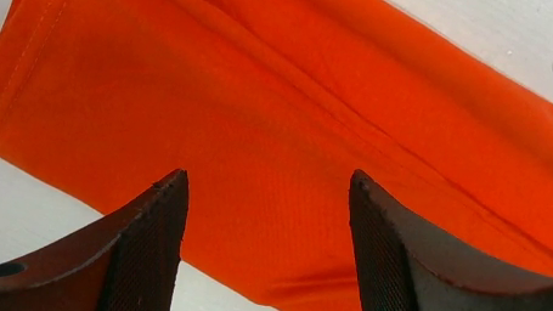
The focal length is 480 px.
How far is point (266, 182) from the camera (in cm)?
26.5
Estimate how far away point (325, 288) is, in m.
0.28
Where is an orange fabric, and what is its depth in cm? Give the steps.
Pixel: (169, 39)
Edge pixels: (239, 291), (398, 11)
Size in pixels = √((398 − 239)² + (291 − 11)²) = 322 px
Physical size ≈ 18.3 cm
Depth = focal length × physical size ÷ size in pixels = 480 × 18.3 ÷ 322 = 27.3 cm
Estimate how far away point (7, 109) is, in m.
0.25
